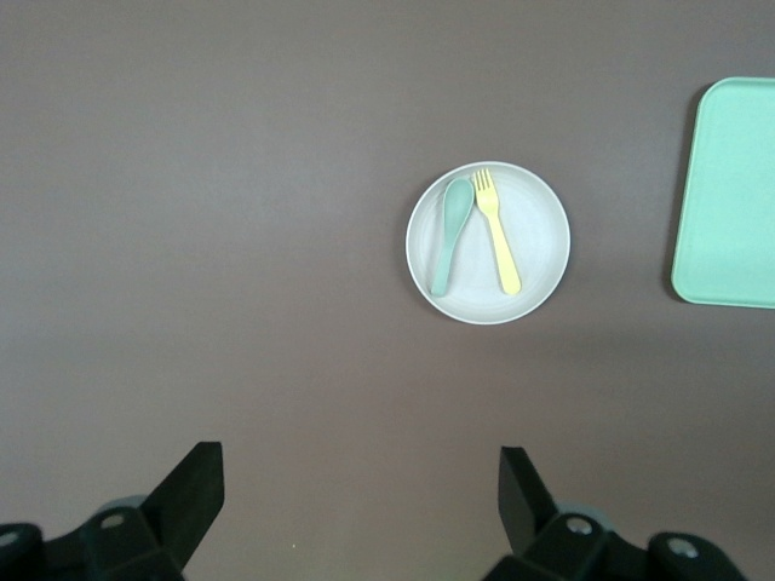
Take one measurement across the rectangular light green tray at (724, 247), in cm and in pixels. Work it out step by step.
Real span ≈ 26.9 cm
Edge pixels: (723, 80), (723, 304)
Span in the image = 304 - 80 = 224 px
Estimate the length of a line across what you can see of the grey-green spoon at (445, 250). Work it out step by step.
Real span ≈ 14.5 cm
Edge pixels: (435, 294), (464, 179)
Span in the image = √((464 - 435)² + (294 - 179)²) = 119 px
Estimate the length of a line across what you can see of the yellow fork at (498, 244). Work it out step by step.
Real span ≈ 15.8 cm
Edge pixels: (479, 171), (512, 294)
Span in the image = √((512 - 479)² + (294 - 171)²) = 127 px
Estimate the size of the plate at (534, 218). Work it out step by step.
Real span ≈ 20.1 cm
Edge pixels: (406, 243), (569, 243)
Span in the image = 569 - 406 = 163 px
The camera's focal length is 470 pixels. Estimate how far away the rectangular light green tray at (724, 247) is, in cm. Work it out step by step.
Distance = focal length · real span / span in the image = 470 · 26.9 / 224 = 56.4 cm
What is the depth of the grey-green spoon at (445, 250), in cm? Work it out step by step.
Distance = focal length · real span / span in the image = 470 · 14.5 / 119 = 57.3 cm
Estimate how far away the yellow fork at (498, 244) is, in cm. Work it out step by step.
Distance = focal length · real span / span in the image = 470 · 15.8 / 127 = 58.5 cm
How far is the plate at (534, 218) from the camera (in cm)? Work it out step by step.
Distance = focal length · real span / span in the image = 470 · 20.1 / 163 = 58.0 cm
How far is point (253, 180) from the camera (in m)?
0.606
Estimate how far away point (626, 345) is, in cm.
60.4
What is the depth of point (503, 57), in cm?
56.5
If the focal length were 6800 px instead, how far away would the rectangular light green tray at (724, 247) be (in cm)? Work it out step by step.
Distance = focal length · real span / span in the image = 6800 · 26.9 / 224 = 816.6 cm
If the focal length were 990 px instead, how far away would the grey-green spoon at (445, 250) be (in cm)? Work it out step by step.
Distance = focal length · real span / span in the image = 990 · 14.5 / 119 = 120.6 cm
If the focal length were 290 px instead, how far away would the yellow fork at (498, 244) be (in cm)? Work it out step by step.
Distance = focal length · real span / span in the image = 290 · 15.8 / 127 = 36.1 cm
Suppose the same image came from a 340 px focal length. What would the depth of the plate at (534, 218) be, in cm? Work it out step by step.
Distance = focal length · real span / span in the image = 340 · 20.1 / 163 = 41.9 cm
